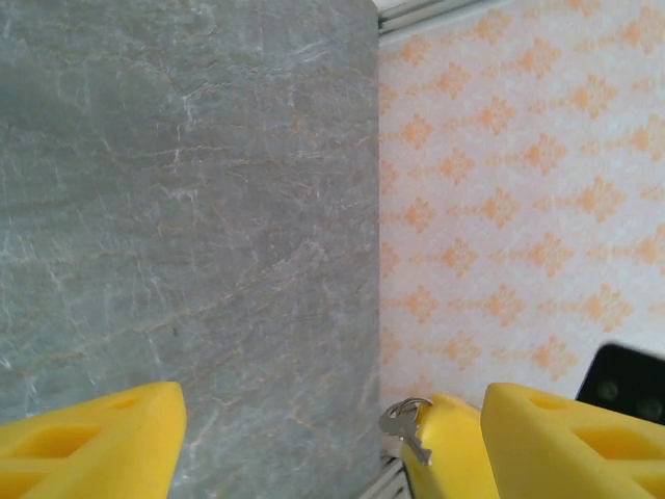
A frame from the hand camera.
**Between the spot at <349, 237> and the key at <408, 421>, which is at greater depth?**
spot at <349, 237>

**Which is further off, the spot at <595, 164> or the spot at <253, 128>?**
spot at <595, 164>

**The spot at <589, 305> — depth (cm)? Digits only.**
53.2

**Compute the depth of the spot at <17, 218> in camera coordinates. [cm] Digits only.**
21.6

**Tell me the distance from the viewpoint to the spot at <328, 151>. [cm] Digits only.**
49.4

**dist the spot at <17, 218> to the key at <408, 421> (cm)? Digits only.**
22.2

**Camera distance of the spot at <624, 84> (cm)? Digits only.**
53.0

